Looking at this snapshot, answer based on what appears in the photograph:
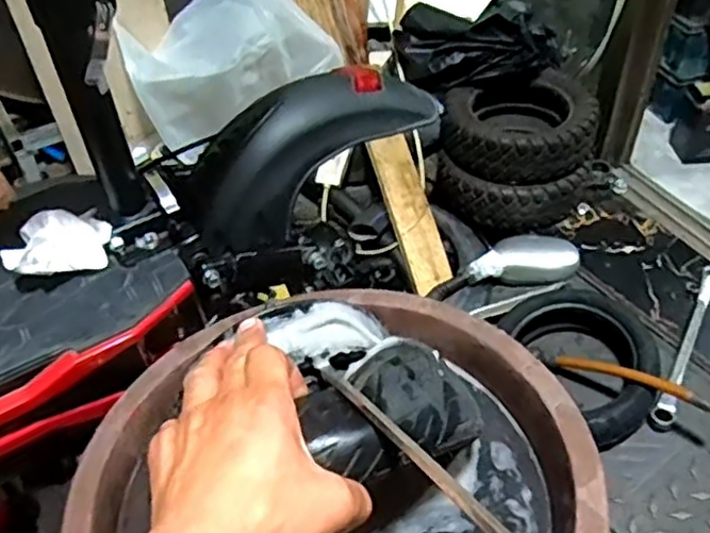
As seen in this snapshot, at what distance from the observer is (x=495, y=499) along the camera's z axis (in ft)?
1.74

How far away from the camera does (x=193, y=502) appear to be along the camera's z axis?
0.34 meters

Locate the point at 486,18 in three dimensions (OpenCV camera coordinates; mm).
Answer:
(220, -413, 1190)

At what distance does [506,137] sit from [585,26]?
1.385ft

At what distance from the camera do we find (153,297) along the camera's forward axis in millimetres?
589

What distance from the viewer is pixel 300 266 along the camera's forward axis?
699 mm

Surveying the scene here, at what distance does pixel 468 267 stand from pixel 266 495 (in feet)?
2.67

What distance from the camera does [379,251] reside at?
1154mm

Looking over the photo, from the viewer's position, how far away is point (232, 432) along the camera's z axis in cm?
37.4

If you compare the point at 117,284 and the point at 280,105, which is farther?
the point at 280,105

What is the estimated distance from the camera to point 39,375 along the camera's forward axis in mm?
572

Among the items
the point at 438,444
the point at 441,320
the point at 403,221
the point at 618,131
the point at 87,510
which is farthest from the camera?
the point at 618,131

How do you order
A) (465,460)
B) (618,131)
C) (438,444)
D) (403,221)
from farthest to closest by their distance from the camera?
(618,131), (403,221), (465,460), (438,444)

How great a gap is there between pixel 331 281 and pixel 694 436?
1.876ft

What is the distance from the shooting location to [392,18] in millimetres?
1303

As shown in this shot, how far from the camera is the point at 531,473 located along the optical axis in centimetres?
54.5

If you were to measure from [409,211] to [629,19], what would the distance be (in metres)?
0.47

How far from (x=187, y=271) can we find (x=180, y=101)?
612mm

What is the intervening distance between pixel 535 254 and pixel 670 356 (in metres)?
0.25

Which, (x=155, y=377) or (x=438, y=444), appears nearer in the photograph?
(x=438, y=444)

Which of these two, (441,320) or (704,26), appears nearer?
(441,320)

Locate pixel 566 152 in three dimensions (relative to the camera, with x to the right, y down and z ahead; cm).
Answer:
(34.0, -18.2, 113.9)

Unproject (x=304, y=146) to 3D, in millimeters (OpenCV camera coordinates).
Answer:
(-48, -116, 685)
